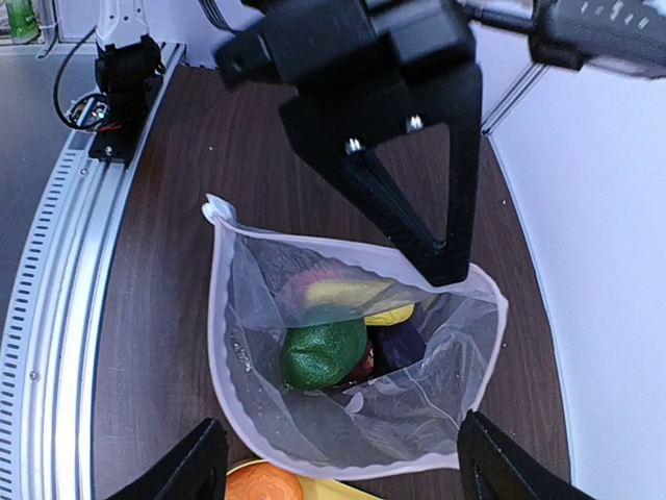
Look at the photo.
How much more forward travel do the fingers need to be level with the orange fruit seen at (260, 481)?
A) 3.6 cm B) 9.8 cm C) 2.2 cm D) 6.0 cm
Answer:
B
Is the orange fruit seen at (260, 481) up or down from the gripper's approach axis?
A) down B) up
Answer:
A
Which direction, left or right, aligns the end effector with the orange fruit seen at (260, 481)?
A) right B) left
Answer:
B
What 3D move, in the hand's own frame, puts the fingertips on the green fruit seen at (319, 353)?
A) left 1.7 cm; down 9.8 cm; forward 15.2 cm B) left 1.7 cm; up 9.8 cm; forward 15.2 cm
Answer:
A
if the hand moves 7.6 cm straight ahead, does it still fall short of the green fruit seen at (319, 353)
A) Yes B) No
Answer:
A
